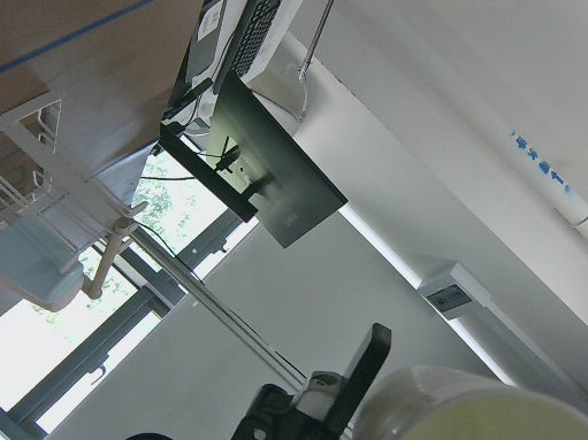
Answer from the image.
closer to viewer the surface at (535, 208) vs the surface at (249, 329): the surface at (249, 329)
the surface at (27, 232) camera depth: 0.57 metres
nearest to cam (the surface at (496, 118)|the surface at (219, 79)): the surface at (219, 79)
estimated 3D distance, the surface at (27, 232) to the surface at (535, 208): 2.32 metres
the surface at (478, 202) camera range: 2.34 metres
Euclidean the surface at (546, 324)–the surface at (478, 202): 0.70 metres
